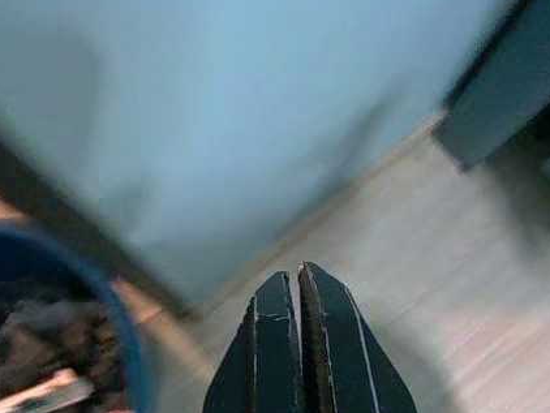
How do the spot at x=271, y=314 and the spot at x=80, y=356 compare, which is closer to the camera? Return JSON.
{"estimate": "spot at x=271, y=314"}
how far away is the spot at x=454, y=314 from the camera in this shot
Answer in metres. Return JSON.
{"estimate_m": 0.703}
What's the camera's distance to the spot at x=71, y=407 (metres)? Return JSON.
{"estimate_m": 0.507}
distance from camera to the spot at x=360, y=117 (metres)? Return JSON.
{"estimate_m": 0.465}
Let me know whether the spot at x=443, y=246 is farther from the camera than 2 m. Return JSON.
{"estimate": false}
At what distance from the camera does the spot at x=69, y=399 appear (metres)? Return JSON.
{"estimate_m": 0.489}
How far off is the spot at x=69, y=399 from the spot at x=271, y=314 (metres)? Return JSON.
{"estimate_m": 0.476}
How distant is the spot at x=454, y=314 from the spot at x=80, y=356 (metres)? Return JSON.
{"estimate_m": 0.464}
